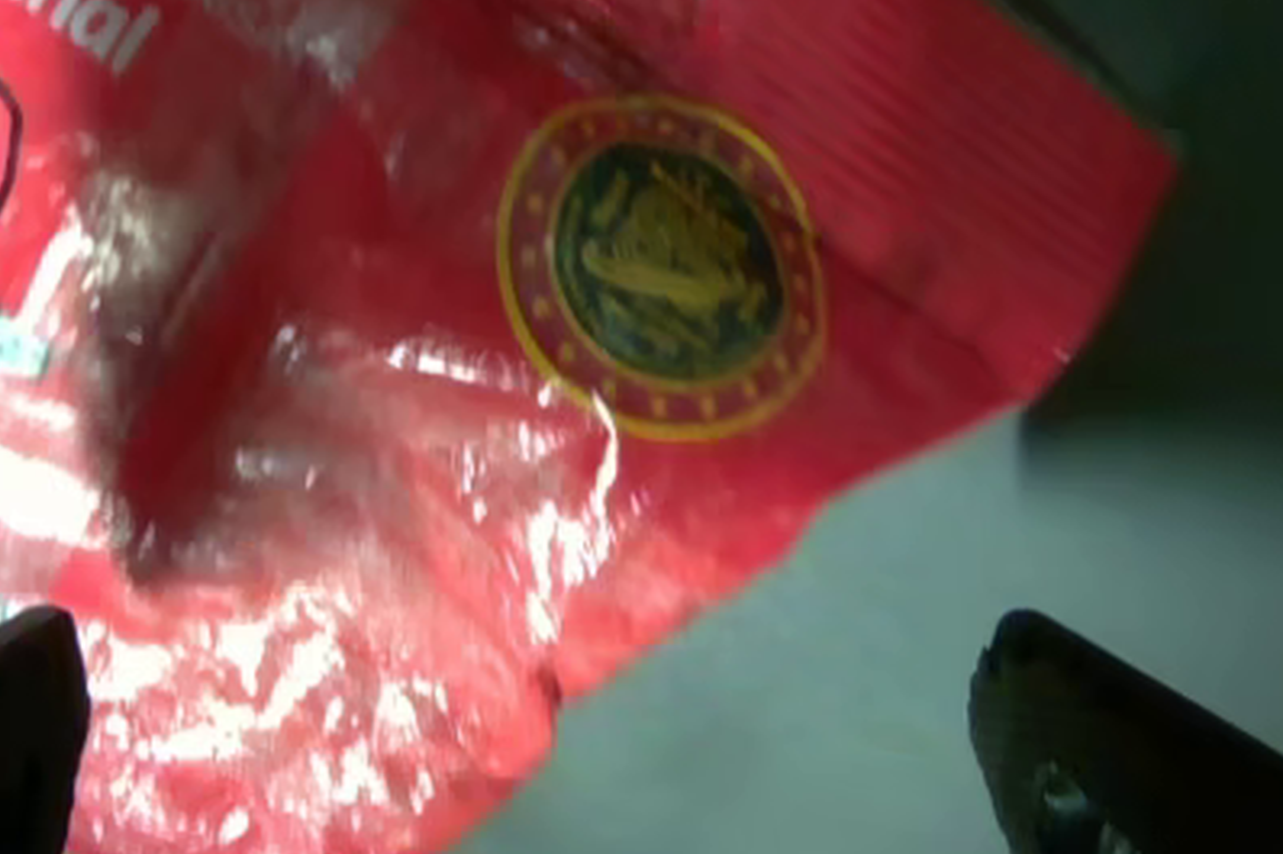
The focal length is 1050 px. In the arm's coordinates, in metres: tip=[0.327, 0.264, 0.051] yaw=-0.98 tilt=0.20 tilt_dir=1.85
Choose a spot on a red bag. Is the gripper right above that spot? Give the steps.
Red bag: at (530, 201)
Spot straight below the gripper: (521, 632)
Error right in the image: about 0.000 m
Error up in the image: about 0.041 m
Image right, in the arm's axes = (cos(yaw), sin(yaw)) = (cos(-0.98), sin(-0.98)) = (0.557, -0.830)
Image up, in the arm's axes = (-sin(yaw), cos(yaw)) = (0.830, 0.557)
Move = error right * image right + error up * image up = 0.000 * (0.557, -0.830) + 0.041 * (0.830, 0.557) = (0.034, 0.023) m
Goal = tip + move = (0.327, 0.264) + (0.034, 0.023) = (0.361, 0.287) m
Length of the move = sqrt(0.034^2 + 0.023^2) = 0.041 m
Lined up (within 0.02 m)? 0.041 >= 0.02, so no
